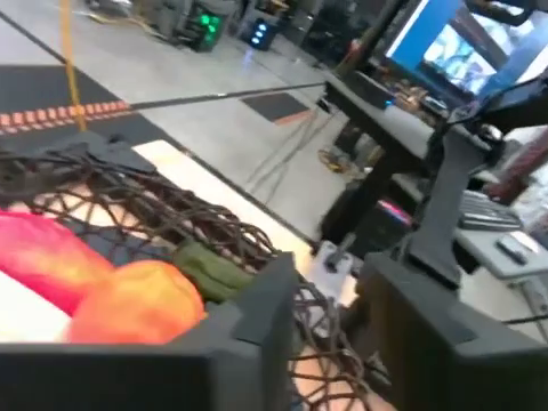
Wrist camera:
Q1. does the green pickle at [211, 268] fall within 140 mm of gripper tips
A1. No.

Q2. The gripper needs to line up with the red fruit at [23, 257]; what side-to-side move does that take? In millimeters, please.
A2. That's 164 mm left.

Q3. What distance separates the red fruit at [23, 257] from the camera? In millimeters, please.
A3. The depth is 208 mm.

